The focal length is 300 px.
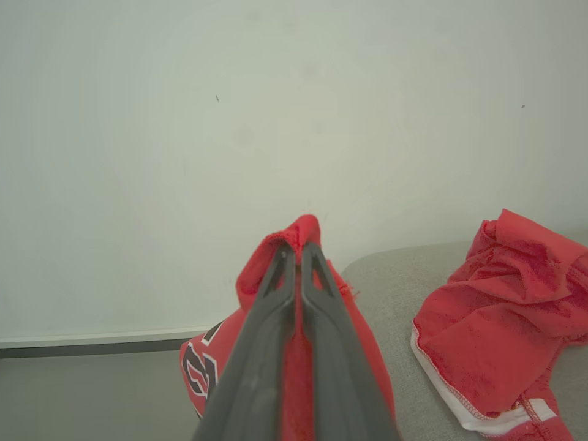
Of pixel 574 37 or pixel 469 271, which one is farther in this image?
pixel 574 37

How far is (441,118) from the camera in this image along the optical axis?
1.744ft

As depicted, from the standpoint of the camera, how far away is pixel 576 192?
0.57 m

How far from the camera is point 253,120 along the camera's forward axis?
54.7cm

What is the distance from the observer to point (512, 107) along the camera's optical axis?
0.52 meters

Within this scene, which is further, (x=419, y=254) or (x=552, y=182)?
(x=552, y=182)

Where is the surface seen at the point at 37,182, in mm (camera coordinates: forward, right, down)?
(604, -507, -74)

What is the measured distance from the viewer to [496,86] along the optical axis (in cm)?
50.5

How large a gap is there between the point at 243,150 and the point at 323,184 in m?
0.16

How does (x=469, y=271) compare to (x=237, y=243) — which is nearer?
(x=469, y=271)

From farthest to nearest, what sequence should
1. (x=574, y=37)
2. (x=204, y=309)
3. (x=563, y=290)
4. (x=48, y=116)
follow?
1. (x=204, y=309)
2. (x=48, y=116)
3. (x=574, y=37)
4. (x=563, y=290)

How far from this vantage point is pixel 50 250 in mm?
663

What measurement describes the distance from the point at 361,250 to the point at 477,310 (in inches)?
15.86

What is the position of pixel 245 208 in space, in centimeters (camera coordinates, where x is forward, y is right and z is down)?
(61.2, -9.7, -2.7)

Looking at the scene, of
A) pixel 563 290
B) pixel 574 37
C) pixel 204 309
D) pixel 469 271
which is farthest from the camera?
pixel 204 309

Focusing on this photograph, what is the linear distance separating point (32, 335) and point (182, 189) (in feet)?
2.01

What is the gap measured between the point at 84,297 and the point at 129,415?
0.957ft

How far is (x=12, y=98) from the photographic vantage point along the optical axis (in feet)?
1.78

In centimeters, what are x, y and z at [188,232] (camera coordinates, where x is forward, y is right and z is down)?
(63.6, -22.0, 2.3)

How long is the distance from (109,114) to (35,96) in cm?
13.2

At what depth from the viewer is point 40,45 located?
509mm

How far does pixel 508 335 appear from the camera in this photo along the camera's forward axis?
8.78 inches

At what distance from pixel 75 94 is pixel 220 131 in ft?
0.84
